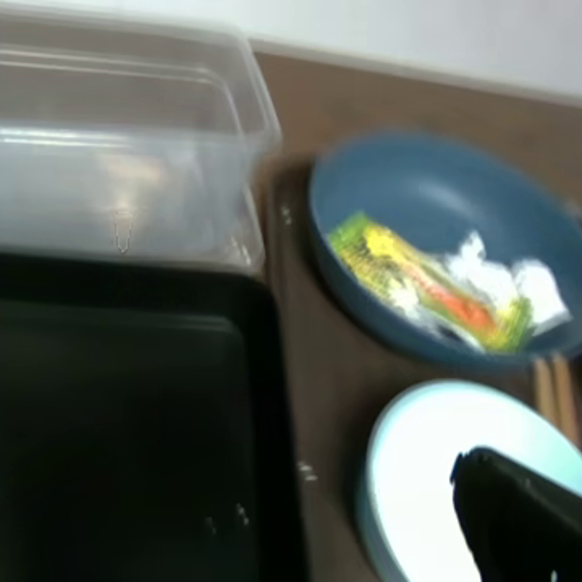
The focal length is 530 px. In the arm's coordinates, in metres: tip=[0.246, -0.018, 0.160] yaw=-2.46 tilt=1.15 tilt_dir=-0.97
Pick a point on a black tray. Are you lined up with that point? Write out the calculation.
Black tray: pixel (73, 377)
Spot straight below the gripper: below the picture
Offset right in the picture ≈ -0.045 m
Offset up in the picture ≈ 0.109 m
Picture right, in the arm's axes = (cos(yaw), sin(yaw)) = (cos(-2.46), sin(-2.46)) = (-0.777, -0.630)
Picture up, in the arm's axes = (-sin(yaw), cos(yaw)) = (0.630, -0.777)
Move = offset right * picture right + offset up * picture up = -0.045 * (-0.777, -0.630) + 0.109 * (0.630, -0.777) = (0.104, -0.056) m
Goal = tip + move = (0.246, -0.018) + (0.104, -0.056) = (0.350, -0.074) m
Length of the move = sqrt(0.104^2 + (-0.056)^2) = 0.118 m
Lined up (within 0.02 m)? 0.118 >= 0.02, so no
